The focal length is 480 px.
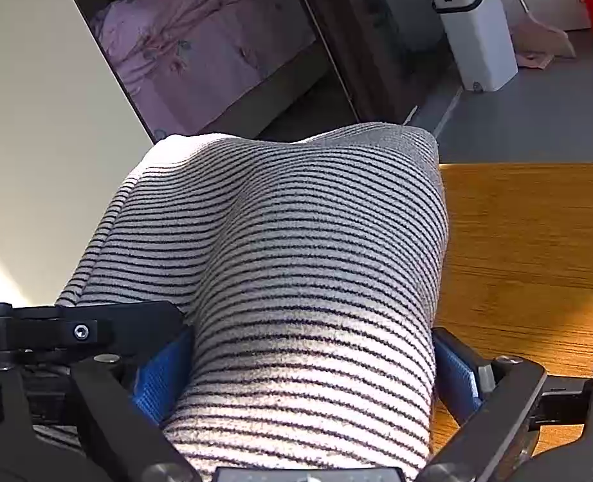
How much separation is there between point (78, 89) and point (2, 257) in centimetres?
25.2

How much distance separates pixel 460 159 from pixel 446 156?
0.053 meters

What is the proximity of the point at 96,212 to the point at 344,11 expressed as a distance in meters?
0.959

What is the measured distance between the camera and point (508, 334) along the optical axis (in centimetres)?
17.6

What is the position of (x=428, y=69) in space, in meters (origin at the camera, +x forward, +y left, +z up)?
(1.709, -0.501, 0.653)

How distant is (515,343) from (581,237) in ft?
0.217

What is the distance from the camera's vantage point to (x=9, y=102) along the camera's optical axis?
0.524 meters

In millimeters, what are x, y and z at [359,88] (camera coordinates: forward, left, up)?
(1384, -187, 456)

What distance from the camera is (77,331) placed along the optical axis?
15.7 cm

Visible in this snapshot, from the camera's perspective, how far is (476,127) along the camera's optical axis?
138.8 cm

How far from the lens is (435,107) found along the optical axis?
154.9 centimetres

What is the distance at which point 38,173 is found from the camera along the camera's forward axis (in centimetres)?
56.7

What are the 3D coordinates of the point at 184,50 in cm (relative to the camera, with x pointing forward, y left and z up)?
(153.0, 39.0, 65.0)

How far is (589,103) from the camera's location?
4.018ft

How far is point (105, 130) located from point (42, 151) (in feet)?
0.338

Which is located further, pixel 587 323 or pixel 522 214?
pixel 522 214

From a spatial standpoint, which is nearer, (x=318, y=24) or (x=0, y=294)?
(x=0, y=294)

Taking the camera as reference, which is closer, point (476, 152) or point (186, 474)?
point (186, 474)

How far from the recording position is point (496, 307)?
189mm

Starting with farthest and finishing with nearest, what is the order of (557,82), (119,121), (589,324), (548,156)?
(557,82)
(548,156)
(119,121)
(589,324)

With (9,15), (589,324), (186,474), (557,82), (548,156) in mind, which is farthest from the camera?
(557,82)

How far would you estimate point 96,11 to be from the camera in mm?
1265

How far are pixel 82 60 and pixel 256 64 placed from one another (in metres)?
1.312
